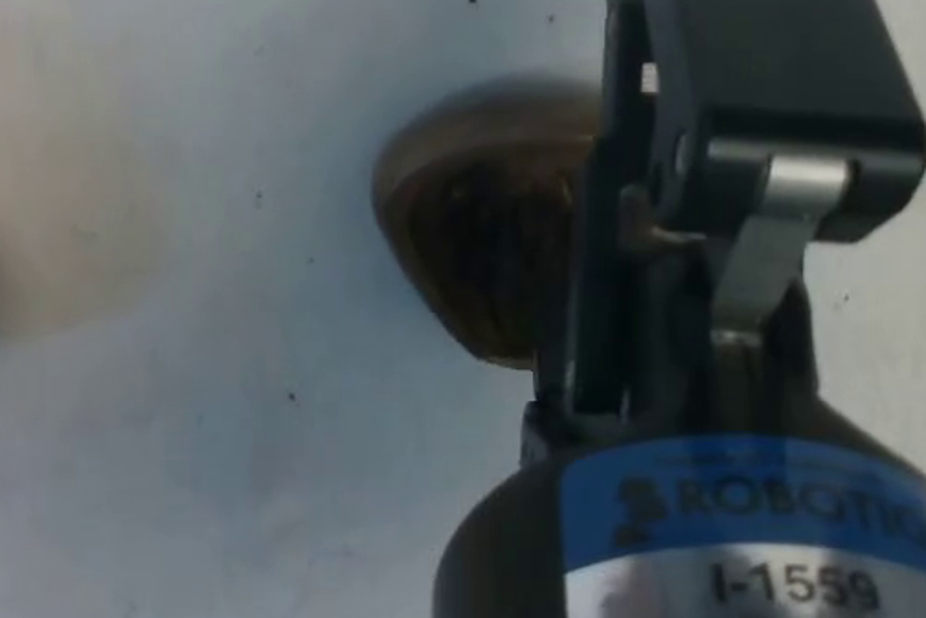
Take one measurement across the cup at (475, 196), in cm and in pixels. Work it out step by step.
True span ≈ 7.2 cm
Endpoints: (447, 330), (500, 83)
Apparent span = √((500 - 447)² + (330 - 83)²) = 253 px
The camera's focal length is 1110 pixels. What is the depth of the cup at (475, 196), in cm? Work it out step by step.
Distance from the camera = focal length · true span / apparent span = 1110 · 7.2 / 253 = 31.6 cm
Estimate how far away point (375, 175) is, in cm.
30.3
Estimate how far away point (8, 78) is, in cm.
28.3
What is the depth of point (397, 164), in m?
0.288
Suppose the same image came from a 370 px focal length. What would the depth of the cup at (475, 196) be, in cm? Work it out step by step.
Distance from the camera = focal length · true span / apparent span = 370 · 7.2 / 253 = 10.5 cm
